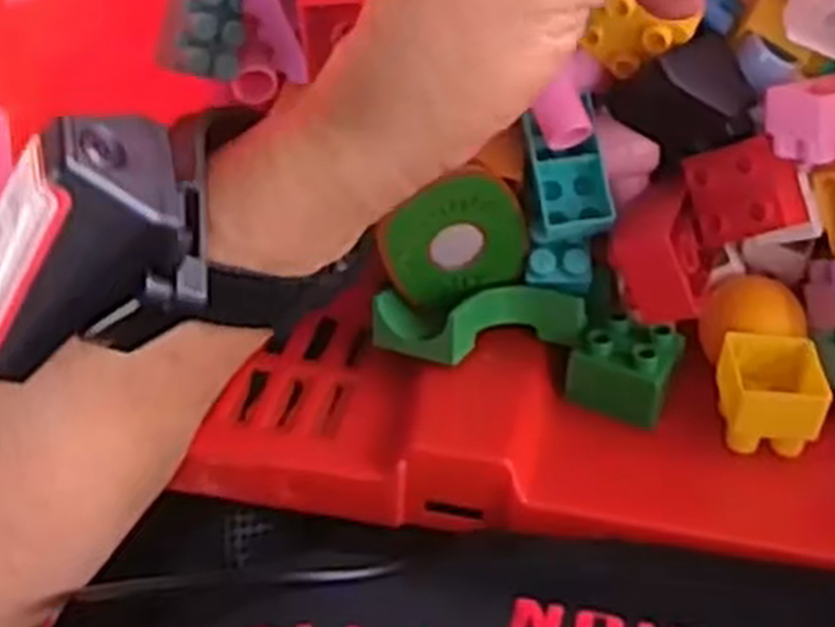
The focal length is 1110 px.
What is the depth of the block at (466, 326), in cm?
37.6
